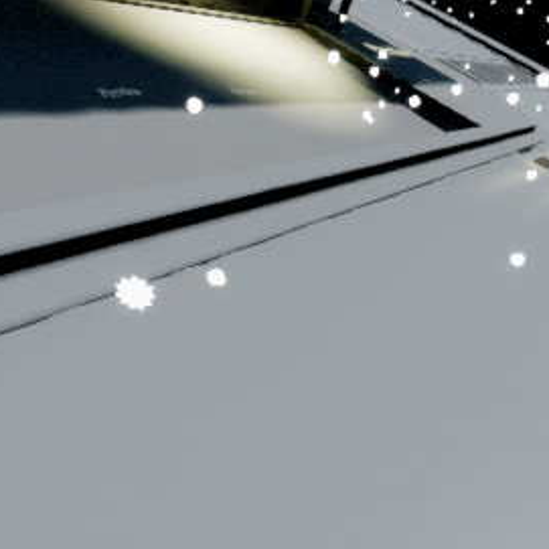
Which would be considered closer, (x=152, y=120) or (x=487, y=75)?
(x=152, y=120)

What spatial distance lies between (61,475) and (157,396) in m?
0.86

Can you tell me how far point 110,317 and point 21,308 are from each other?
0.60 meters

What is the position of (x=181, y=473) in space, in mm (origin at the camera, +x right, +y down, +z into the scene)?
(-509, 1103, 3479)

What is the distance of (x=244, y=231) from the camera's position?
6.12m

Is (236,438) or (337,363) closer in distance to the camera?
(236,438)

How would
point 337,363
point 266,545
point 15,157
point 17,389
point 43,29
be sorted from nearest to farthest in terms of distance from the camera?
point 266,545 → point 17,389 → point 337,363 → point 15,157 → point 43,29

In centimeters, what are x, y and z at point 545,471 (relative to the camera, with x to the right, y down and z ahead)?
(212, 153, 476)

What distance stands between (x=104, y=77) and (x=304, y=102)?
4.14 metres

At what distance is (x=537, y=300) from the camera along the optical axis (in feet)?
25.4

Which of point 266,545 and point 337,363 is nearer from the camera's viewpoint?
point 266,545

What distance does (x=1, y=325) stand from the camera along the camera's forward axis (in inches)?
154

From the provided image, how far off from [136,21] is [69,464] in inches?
354

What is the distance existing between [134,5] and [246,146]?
13.9 ft

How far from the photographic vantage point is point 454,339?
607cm

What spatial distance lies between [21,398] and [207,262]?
2.30 meters

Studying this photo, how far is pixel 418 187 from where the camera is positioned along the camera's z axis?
9713 millimetres

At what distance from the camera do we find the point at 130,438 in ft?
11.7

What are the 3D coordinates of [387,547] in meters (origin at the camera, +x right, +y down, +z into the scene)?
(0.66, 1.59, 3.53)

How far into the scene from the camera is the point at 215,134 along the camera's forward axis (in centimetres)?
886

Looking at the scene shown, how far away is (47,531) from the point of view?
292 cm

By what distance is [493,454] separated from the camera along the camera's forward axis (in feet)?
15.4

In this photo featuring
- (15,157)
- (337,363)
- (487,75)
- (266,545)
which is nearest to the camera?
(266,545)
